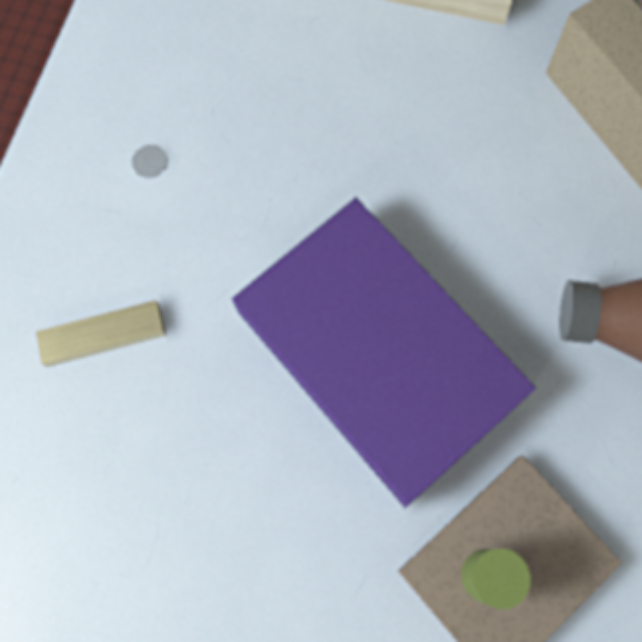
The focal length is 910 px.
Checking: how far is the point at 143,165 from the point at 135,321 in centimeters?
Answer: 9.0
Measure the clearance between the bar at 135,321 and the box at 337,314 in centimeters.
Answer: 3.8
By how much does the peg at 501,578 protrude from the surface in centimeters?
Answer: 4.2
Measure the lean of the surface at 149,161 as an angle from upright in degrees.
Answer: 90
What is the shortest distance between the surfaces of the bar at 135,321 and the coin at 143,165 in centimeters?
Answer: 7.1
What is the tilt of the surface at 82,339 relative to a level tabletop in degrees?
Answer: 1
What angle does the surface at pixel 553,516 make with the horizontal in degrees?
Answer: 0
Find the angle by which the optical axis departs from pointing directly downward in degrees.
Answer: 14
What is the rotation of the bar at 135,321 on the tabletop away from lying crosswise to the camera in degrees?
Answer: 15
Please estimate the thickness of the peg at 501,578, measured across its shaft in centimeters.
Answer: 2.4
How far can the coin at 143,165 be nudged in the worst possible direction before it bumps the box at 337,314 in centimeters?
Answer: 8.9
